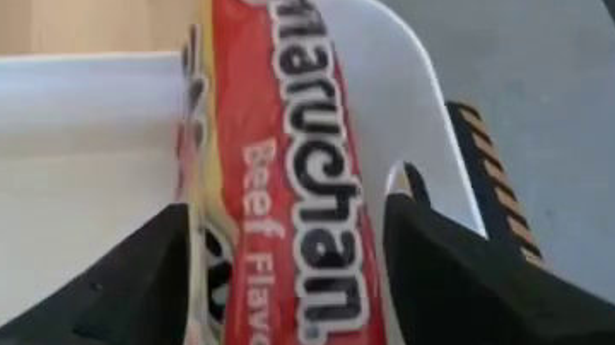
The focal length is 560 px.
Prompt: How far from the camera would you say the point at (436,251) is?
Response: 8.7 centimetres

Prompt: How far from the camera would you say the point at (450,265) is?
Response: 8.3 centimetres

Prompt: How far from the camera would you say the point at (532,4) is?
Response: 138.2 centimetres

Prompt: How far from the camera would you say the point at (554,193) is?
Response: 117.8 centimetres

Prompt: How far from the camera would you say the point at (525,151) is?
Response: 120.1 centimetres

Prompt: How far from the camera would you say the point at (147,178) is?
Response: 18.3 centimetres

